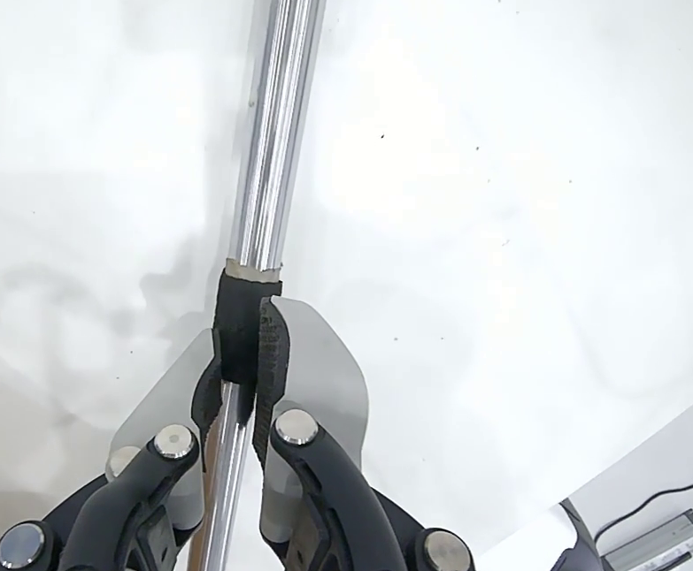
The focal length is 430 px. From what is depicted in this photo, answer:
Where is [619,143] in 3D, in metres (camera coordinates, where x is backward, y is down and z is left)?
(-0.152, -0.045, -0.086)

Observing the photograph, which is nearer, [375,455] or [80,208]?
[80,208]

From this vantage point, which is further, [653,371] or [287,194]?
[653,371]

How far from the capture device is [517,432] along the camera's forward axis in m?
0.187

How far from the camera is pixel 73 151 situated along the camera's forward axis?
0.120m

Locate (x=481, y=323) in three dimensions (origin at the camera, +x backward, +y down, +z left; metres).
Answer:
(-0.165, 0.014, -0.048)

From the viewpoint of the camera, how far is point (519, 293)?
164 mm

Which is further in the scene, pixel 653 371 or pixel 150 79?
pixel 653 371

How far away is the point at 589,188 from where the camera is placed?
0.155 m

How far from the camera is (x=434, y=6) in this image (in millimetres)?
127

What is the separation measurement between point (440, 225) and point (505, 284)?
34 millimetres

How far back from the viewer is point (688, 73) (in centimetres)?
14.8

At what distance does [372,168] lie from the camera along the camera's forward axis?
13.9cm

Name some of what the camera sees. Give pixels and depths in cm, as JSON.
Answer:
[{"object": "polished metal rod", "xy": [284, 91], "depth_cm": 11.5}]

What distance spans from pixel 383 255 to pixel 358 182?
26mm

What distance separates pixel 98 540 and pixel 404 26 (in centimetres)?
14.3

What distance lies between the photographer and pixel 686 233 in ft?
0.549
